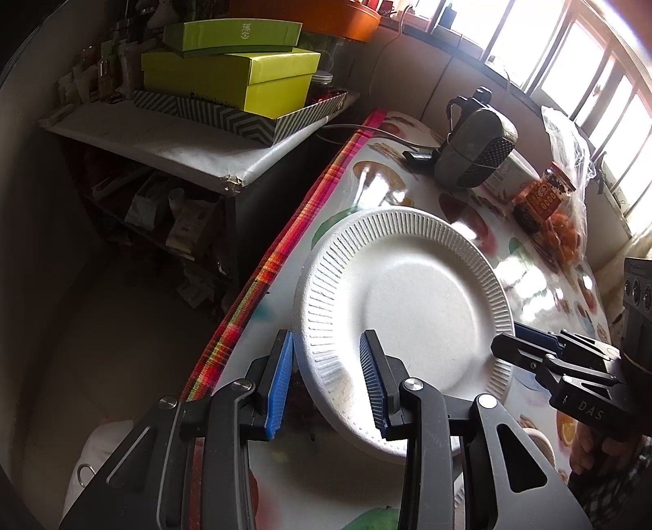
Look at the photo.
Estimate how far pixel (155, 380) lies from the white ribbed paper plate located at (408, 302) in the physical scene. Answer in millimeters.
Close to 756 mm.

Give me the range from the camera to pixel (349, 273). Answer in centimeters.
Close to 14.9 cm.

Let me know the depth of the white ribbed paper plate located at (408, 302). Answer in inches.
The depth is 6.1 in.

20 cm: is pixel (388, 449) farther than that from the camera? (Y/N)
N.

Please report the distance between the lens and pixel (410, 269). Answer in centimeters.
Depth: 16.8 cm.

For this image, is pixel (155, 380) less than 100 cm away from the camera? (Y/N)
Y.

